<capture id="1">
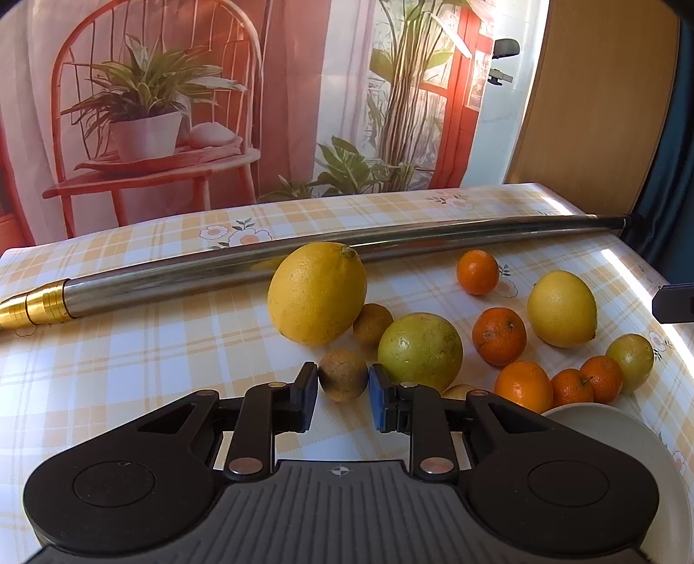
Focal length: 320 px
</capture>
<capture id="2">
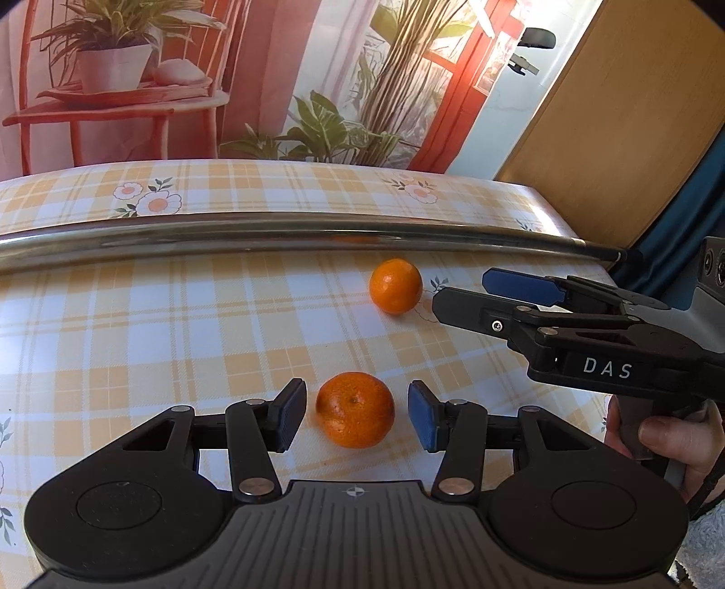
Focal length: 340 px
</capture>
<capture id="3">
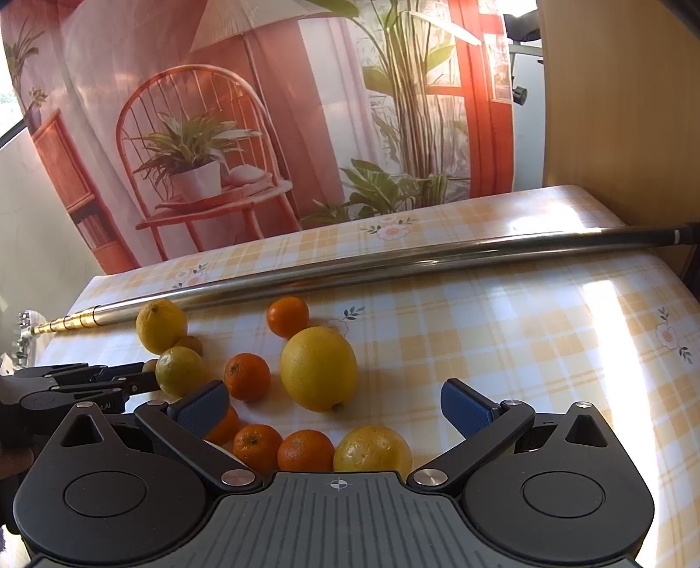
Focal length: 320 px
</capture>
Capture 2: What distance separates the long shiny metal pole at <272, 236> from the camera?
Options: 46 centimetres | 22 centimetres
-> 22 centimetres
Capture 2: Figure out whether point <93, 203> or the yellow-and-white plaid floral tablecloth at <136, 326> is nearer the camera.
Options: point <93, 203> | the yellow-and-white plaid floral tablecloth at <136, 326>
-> the yellow-and-white plaid floral tablecloth at <136, 326>
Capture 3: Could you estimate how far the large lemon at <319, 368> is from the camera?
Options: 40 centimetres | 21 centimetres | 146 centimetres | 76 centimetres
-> 21 centimetres
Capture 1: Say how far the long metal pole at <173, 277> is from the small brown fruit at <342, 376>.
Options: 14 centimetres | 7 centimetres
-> 14 centimetres
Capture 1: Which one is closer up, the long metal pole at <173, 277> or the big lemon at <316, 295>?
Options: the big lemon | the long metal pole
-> the big lemon
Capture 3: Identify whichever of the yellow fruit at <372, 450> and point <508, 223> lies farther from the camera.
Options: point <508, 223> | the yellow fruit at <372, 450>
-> point <508, 223>
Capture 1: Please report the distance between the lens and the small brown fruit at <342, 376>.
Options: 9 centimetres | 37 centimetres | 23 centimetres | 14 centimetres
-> 14 centimetres
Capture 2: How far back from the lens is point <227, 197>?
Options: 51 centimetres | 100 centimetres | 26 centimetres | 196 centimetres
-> 26 centimetres
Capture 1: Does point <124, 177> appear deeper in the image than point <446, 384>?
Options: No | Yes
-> Yes
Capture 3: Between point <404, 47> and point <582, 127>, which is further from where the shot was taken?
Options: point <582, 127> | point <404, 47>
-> point <404, 47>
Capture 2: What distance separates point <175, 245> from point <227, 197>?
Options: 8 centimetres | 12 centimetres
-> 8 centimetres
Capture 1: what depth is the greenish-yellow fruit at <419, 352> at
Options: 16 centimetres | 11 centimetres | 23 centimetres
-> 16 centimetres
